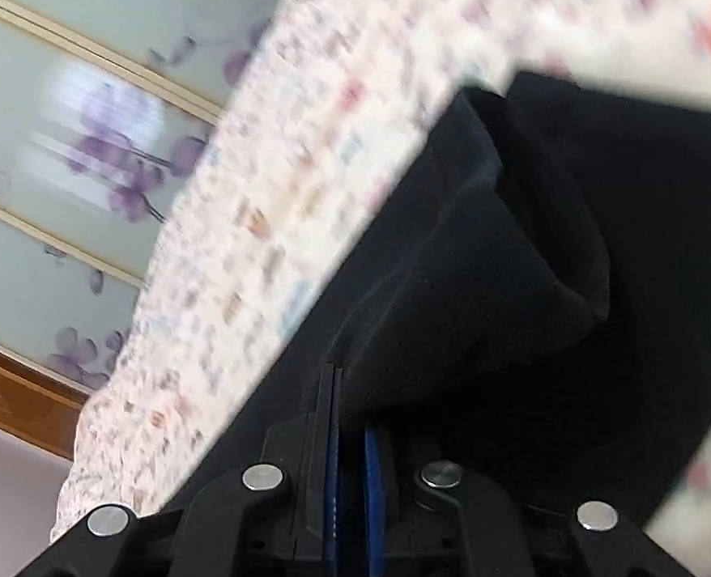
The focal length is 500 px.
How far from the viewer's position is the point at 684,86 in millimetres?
122

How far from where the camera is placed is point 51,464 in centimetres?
302.0

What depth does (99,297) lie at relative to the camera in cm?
220.4

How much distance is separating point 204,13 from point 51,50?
0.715 metres

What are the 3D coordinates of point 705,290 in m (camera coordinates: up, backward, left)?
(-0.002, -0.105, -0.090)

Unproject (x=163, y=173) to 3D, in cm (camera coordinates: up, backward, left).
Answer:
(50.4, -207.0, 86.0)

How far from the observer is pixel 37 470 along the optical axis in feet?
9.432

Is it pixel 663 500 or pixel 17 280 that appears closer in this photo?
pixel 663 500

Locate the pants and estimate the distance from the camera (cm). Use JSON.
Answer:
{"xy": [636, 243], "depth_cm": 12.6}

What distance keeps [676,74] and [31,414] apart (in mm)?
3784

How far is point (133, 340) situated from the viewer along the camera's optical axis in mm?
1189

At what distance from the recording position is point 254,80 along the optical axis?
0.962 metres

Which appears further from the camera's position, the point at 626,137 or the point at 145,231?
the point at 145,231

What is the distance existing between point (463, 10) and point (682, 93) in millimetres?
189

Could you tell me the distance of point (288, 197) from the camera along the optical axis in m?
0.441

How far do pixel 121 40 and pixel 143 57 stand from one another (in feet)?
0.434

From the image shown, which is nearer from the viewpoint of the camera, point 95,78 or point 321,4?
point 321,4

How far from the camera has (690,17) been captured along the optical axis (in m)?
0.119
